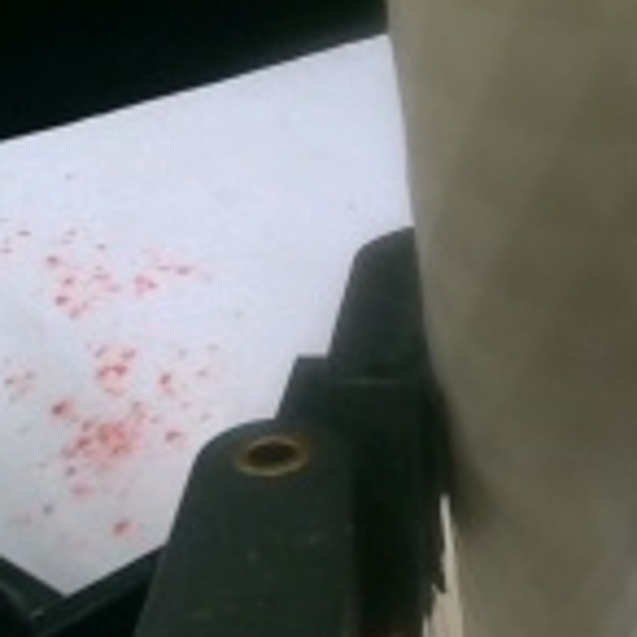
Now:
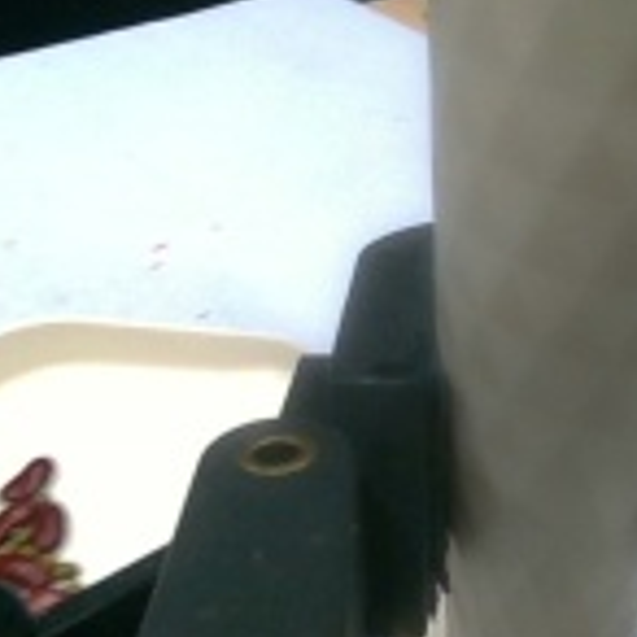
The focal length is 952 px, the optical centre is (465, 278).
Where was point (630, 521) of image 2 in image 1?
on the gripper
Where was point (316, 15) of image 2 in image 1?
hidden
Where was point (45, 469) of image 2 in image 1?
hidden
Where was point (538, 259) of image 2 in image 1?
moved
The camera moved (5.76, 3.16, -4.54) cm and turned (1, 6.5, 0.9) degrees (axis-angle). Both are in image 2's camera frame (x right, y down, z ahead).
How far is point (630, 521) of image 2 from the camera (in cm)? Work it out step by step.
Match in image 1: it moves with the camera, so can't triangulate
Depth by eye ≈ 8.4 cm
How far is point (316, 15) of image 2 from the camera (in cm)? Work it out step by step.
Match in image 1: hidden, so can't triangulate
Depth by eye ≈ 55.2 cm
